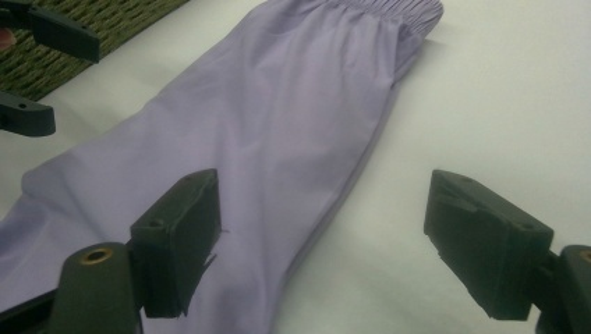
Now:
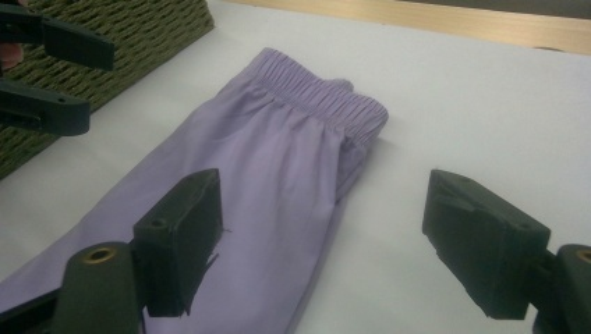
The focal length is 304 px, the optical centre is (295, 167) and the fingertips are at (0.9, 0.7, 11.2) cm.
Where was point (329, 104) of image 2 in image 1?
[384, 2]
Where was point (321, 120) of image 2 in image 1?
[377, 15]
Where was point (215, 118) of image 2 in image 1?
[271, 17]
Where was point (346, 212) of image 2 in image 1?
[400, 97]
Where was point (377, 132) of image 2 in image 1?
[433, 23]
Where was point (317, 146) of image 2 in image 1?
[373, 36]
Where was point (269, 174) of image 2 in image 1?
[328, 61]
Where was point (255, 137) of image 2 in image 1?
[311, 33]
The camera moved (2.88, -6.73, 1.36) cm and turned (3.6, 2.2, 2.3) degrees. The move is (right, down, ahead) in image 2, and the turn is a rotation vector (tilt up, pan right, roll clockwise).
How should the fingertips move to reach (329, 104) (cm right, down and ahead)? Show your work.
In image 1: (384, 2)
Lens distortion: small
With the camera's turn undone = (384, 2) rotated by (-3.6, -2.2, -2.3) degrees = (363, 24)
Disparity in y = 24 − 104 = -80 px
Pixels from centre = 24 − 167 = -143 px
Depth = (focal length × move down − pixels from centre × move ahead) ÷ disparity = (304 × (-6.73) − (-143) × 1.36) ÷ (-80) = (-2045.92 − (-194.48)) ÷ (-80) = -1851.44 ÷ (-80) = 23.1 cm
Right of the camera = (x − centre x) × depth ÷ focal length = (329 − 295) × 23.1 ÷ 304 = 2.6 cm
Down from the camera = (y − centre y) × depth ÷ focal length = (104 − 167) × 23.1 ÷ 304 = -4.8 cm
Offset = (right, down, depth) − fingertips = (2.6, -4.8, 23.1) − (0.9, 0.7, 11.2) = (1.7, -5.5, 11.9) cm
Would closing now pinch that exact spot? no
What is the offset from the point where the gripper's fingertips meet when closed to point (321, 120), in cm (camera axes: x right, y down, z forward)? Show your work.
In image 1: (377, 15)
Lens distortion: small
With the camera's turn undone = (377, 15) rotated by (-3.6, -2.2, -2.3) degrees = (357, 37)
Disparity in y = 37 − 120 = -83 px
Pixels from centre = 37 − 167 = -130 px
Depth = (focal length × move down − pixels from centre × move ahead) ÷ disparity = (304 × (-6.73) − (-130) × 1.36) ÷ (-83) = (-2045.92 − (-176.8)) ÷ (-83) = -1869.12 ÷ (-83) = 22.5 cm
Right of the camera = (x − centre x) × depth ÷ focal length = (321 − 295) × 22.5 ÷ 304 = 1.9 cm
Down from the camera = (y − centre y) × depth ÷ focal length = (120 − 167) × 22.5 ÷ 304 = -3.5 cm
Offset = (right, down, depth) − fingertips = (1.9, -3.5, 22.5) − (0.9, 0.7, 11.2) = (1.0, -4.2, 11.3) cm
Would closing now pinch that exact spot? no
